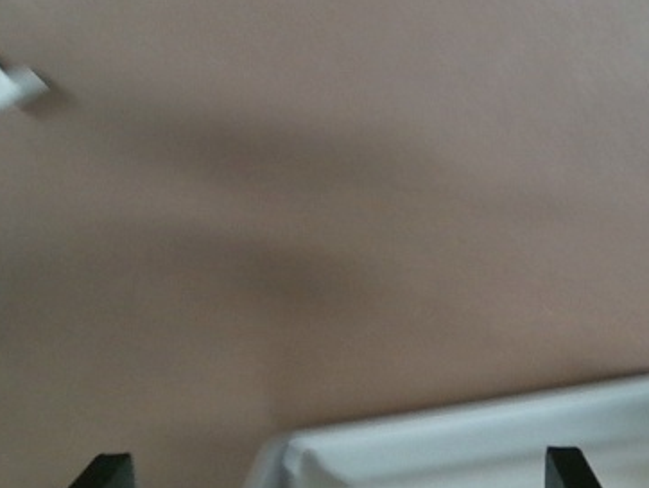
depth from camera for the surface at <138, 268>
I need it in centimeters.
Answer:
The surface at <138, 268> sits about 40.6 cm away.
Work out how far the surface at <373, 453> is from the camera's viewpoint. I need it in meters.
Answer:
Estimated at 0.390 m.
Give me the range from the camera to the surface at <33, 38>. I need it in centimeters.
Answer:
37.8 cm or so.
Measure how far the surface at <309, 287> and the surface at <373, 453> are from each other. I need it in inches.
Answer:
Estimated: 3.8 in.
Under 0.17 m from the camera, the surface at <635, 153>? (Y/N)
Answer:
N
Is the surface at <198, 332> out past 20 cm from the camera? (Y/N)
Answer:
Y
